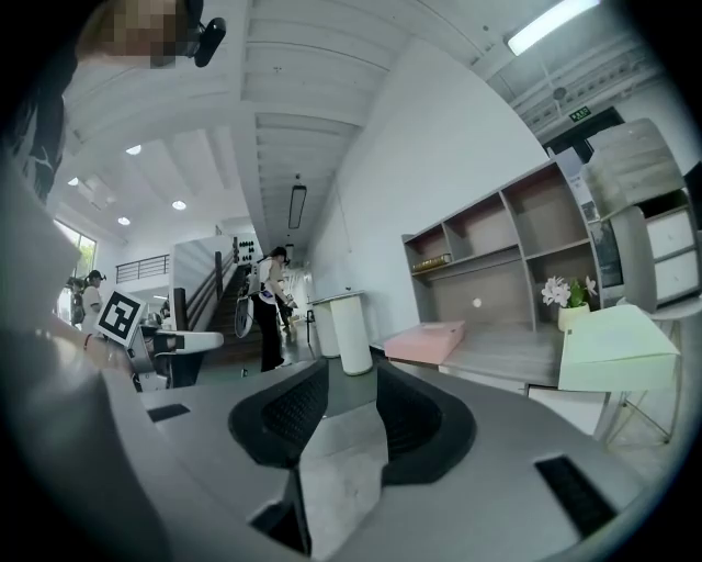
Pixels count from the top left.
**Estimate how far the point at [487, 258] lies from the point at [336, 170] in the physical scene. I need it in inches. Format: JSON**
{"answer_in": 94.1}

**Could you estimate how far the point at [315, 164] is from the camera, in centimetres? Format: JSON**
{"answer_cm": 203.7}

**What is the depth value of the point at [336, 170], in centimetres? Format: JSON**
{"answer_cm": 223.9}

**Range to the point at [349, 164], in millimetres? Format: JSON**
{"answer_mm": 1839}

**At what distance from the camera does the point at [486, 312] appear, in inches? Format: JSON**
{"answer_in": 27.3}

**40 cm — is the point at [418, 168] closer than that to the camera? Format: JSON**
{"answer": false}

